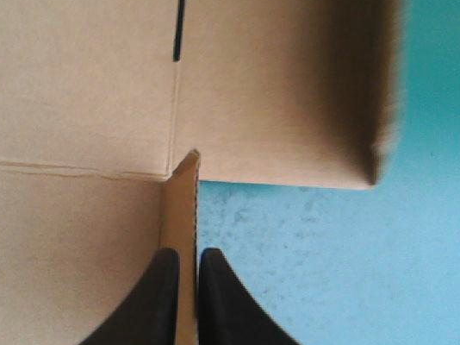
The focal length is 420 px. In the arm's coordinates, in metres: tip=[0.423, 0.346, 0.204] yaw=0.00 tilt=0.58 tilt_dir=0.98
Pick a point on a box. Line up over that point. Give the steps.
Box: at (63, 98)
Spot straight below the gripper: (115, 248)
Offset right in the image ~ -0.029 m
Offset up in the image ~ 0.076 m
Image right, in the arm's axes = (cos(yaw), sin(yaw)) = (cos(0.00), sin(0.00)) = (1.000, 0.000)
Image up, in the arm's axes = (-sin(yaw), cos(yaw)) = (0.000, 1.000)
Move = offset right * image right + offset up * image up = -0.029 * (1.000, 0.000) + 0.076 * (0.000, 1.000) = (-0.029, 0.076) m
New position = tip + move = (0.423, 0.346) + (-0.029, 0.076) = (0.394, 0.422) m
Distance to move = sqrt((-0.029)**2 + 0.076**2) = 0.081 m
Lined up before the move (within 0.02 m)? 0.081 >= 0.02, so no
